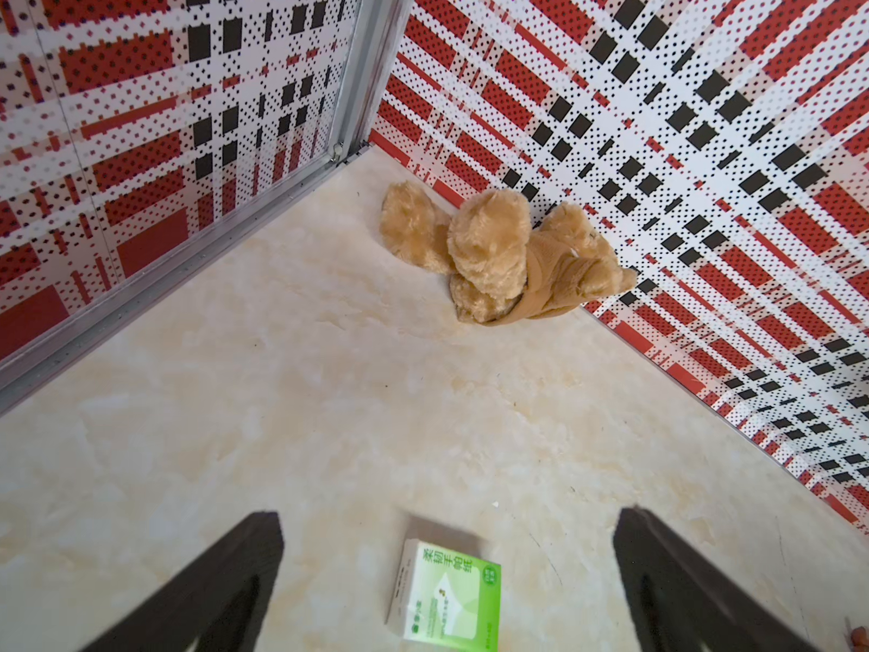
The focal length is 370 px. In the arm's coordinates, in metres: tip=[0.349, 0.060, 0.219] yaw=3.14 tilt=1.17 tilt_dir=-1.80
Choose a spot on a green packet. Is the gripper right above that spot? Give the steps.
Green packet: at (443, 612)
Spot straight below the gripper: (302, 579)
Error right in the image ≈ 0.092 m
Error up in the image ≈ -0.018 m
Image right, in the arm's axes = (cos(yaw), sin(yaw)) = (cos(3.14), sin(3.14)) = (-1.000, 0.002)
Image up, in the arm's axes = (-sin(yaw), cos(yaw)) = (-0.002, -1.000)
Move = error right × image right + error up × image up = 0.092 × (-1.000, 0.002) + (-0.018) × (-0.002, -1.000) = (-0.092, 0.018) m
Goal = tip + move = (0.349, 0.060) + (-0.092, 0.018) = (0.257, 0.078) m
Length of the move = √((-0.092)² + 0.018²) = 0.094 m
Lined up (within 0.02 m)? 0.094 ≥ 0.02, so no
